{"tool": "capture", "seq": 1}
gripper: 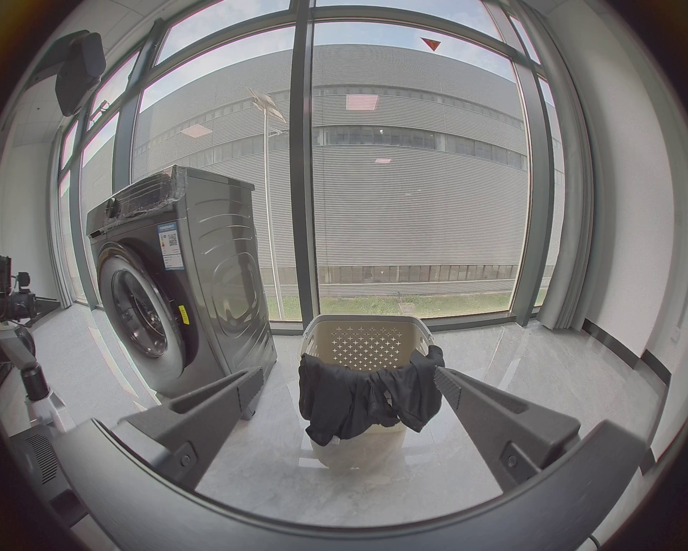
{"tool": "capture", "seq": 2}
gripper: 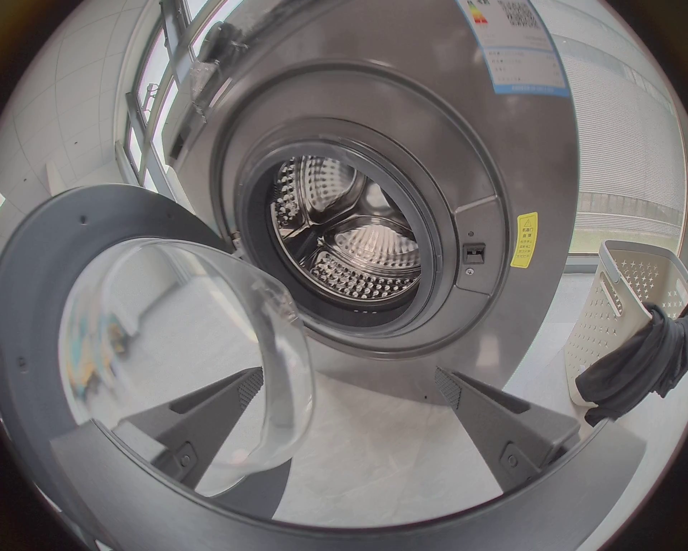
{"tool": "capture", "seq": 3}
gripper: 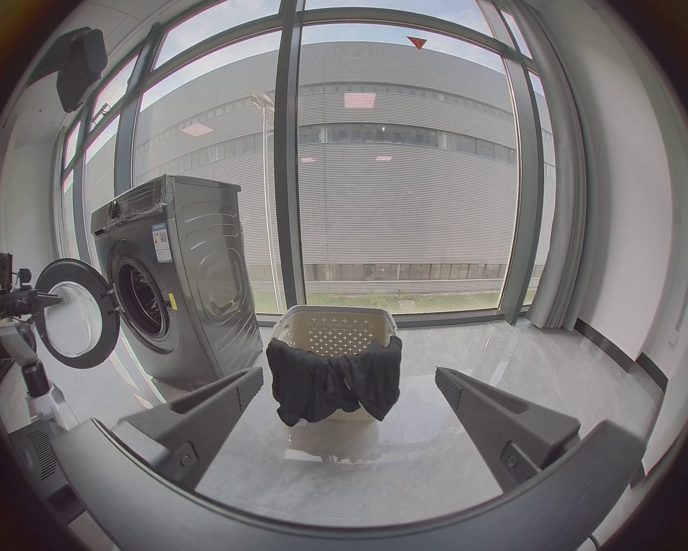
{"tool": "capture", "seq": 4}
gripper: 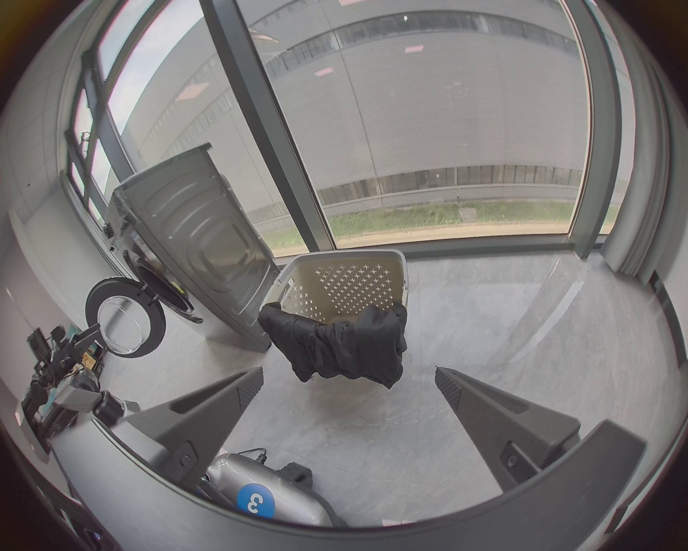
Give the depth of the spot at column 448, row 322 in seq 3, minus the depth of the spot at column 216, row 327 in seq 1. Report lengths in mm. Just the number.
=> 671
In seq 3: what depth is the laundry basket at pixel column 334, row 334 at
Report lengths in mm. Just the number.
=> 721
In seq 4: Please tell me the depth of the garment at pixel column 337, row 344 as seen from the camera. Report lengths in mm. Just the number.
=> 367
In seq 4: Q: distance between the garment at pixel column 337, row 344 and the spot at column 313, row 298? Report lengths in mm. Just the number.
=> 347
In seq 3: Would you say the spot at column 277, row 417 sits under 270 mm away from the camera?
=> No.
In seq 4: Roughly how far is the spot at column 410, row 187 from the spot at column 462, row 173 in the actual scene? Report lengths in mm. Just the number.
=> 241
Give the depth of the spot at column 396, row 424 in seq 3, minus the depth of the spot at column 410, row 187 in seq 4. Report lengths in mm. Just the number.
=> -221
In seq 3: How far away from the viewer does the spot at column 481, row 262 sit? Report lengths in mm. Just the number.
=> 1059
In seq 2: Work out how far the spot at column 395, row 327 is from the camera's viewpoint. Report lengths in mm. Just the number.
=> 268
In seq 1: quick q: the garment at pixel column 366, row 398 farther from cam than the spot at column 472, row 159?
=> No.
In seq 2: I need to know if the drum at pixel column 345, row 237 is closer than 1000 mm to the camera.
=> Yes.
